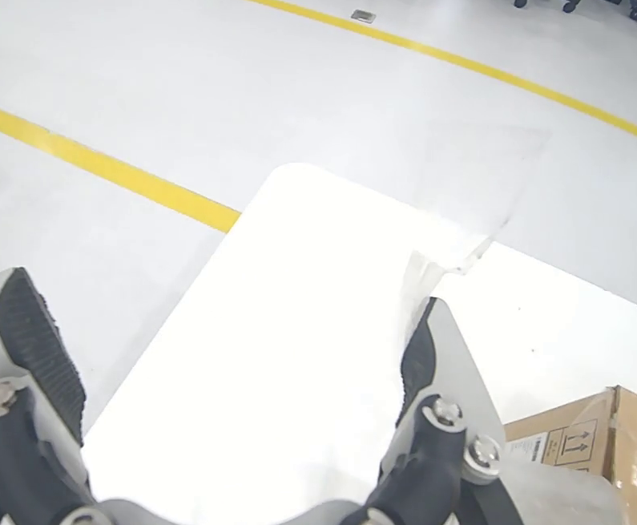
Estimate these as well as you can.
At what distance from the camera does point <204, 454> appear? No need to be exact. Seen from the camera, point <204, 454> lies at a depth of 35 cm.
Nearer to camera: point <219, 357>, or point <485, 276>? Point <219, 357> and point <485, 276> differ in depth, and the closer of them is point <219, 357>.
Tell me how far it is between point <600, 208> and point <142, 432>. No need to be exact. Point <600, 208> and point <142, 432> are 188 cm apart.
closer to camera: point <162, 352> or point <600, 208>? In this photo, of point <162, 352> and point <600, 208>, the one closer to the camera is point <162, 352>.
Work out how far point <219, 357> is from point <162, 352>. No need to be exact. The 3D distance between point <219, 357> and point <162, 352> comes to 6 cm.
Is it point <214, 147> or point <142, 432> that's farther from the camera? Of point <214, 147> and point <142, 432>, the more distant from the viewpoint is point <214, 147>.
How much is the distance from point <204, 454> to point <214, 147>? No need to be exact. Point <204, 454> and point <214, 147> are 125 cm apart.
